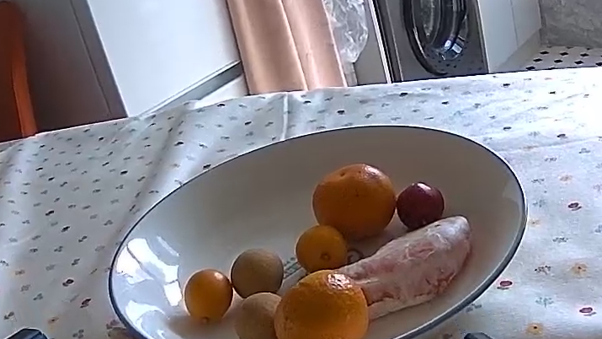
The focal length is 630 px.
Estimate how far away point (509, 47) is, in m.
2.343
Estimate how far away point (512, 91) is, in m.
0.479
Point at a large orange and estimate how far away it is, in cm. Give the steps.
Location: (355, 201)
Edge pixels: (312, 202), (395, 202)
Apparent size = 395 − 312 = 83 px
Actual size ≈ 4.4 cm
Distance from the camera = focal length × actual size / apparent size = 630 × 4.4 / 83 = 33.4 cm
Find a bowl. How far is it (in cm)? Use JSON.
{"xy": [253, 201], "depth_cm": 38.1}
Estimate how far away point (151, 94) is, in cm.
122.7
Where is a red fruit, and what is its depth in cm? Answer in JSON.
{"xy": [421, 204], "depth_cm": 32.0}
